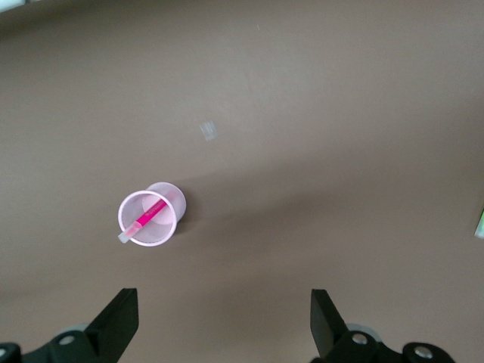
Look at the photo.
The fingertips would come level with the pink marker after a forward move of 33.8 centimetres.
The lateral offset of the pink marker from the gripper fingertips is 13.3 centimetres to the left.
